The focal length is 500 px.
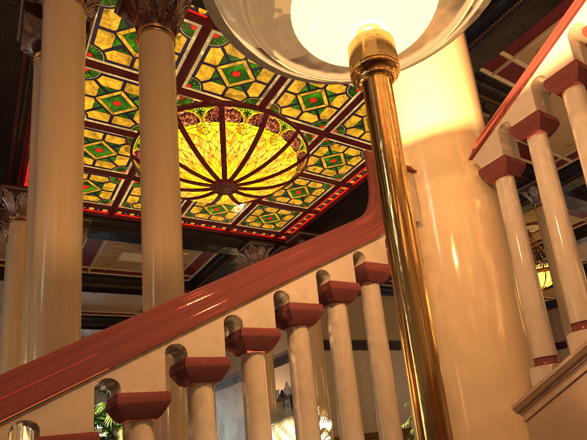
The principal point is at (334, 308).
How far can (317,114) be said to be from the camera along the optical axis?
7866 millimetres

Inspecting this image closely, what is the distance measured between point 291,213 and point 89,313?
8909 mm

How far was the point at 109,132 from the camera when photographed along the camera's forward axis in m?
7.63

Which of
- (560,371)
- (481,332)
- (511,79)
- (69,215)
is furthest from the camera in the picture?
(511,79)

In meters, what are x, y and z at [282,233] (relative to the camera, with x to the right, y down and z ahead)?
(-1.23, -1.80, 11.90)

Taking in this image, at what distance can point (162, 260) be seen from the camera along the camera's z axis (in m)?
4.29

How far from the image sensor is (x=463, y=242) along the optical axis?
1.51m

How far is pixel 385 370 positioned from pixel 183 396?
3.10 meters

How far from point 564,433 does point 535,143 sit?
81 centimetres

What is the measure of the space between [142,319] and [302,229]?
10948mm

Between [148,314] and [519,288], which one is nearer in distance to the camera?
[148,314]

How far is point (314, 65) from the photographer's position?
3.34ft

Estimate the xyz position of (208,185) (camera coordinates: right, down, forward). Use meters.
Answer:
(-2.11, -2.06, 8.37)

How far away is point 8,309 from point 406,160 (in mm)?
8094

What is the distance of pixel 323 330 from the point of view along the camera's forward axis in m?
15.9

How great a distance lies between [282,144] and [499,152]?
7.02 m

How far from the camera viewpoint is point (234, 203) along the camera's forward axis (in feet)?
31.3

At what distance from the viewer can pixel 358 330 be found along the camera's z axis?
16.7 meters

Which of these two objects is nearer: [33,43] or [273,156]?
[33,43]

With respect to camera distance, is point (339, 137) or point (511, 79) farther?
point (339, 137)

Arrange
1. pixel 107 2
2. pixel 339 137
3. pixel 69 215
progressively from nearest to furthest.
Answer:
pixel 69 215, pixel 107 2, pixel 339 137

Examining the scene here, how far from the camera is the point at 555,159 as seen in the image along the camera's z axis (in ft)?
33.7

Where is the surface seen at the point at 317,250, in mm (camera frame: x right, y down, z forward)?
(-44, -157, 1344)
